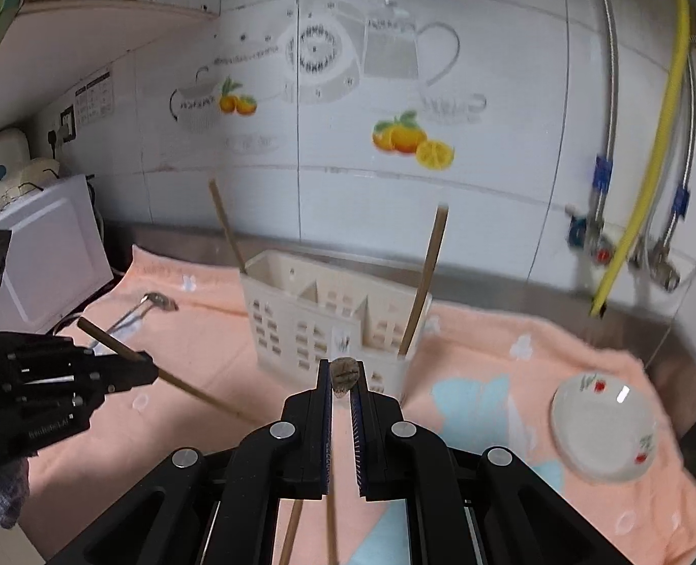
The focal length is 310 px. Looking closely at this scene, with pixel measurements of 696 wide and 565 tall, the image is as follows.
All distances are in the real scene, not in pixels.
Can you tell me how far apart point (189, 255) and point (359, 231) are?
304 mm

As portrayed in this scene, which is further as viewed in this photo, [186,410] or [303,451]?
[186,410]

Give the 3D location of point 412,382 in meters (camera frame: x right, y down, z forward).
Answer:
(0.083, 0.127, 0.380)

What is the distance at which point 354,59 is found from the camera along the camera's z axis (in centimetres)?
30.3

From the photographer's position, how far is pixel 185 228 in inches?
19.51

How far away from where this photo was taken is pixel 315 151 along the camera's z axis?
38.0cm

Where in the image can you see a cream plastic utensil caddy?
(333, 317)

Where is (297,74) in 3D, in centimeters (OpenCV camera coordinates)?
(-6.1, -26.3, 32.9)

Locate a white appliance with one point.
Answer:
[53,261]

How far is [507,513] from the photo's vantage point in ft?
0.138

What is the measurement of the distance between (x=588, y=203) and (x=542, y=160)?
0.086 metres

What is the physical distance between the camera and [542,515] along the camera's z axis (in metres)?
0.042

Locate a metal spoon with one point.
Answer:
(155, 302)

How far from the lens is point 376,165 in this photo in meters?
0.369

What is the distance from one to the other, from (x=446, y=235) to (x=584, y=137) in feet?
0.754

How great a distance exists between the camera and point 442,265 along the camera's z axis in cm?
40.7

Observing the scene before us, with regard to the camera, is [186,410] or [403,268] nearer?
[186,410]

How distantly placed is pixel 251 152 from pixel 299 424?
0.413 metres

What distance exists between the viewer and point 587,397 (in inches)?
12.52

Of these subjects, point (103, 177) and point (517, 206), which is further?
point (103, 177)
